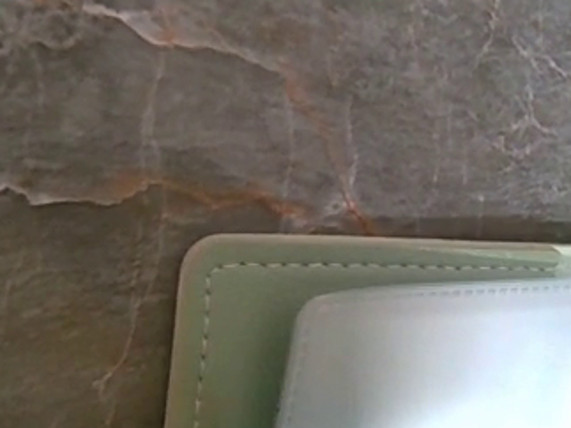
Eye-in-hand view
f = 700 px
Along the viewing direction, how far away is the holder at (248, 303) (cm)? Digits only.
9.2

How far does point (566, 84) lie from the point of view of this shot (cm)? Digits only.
10.3

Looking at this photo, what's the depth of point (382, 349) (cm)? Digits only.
9.8

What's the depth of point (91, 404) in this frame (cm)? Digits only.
8.9

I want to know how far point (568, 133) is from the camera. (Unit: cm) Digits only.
10.6

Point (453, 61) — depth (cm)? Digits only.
9.4

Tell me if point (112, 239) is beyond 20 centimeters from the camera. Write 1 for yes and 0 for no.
0

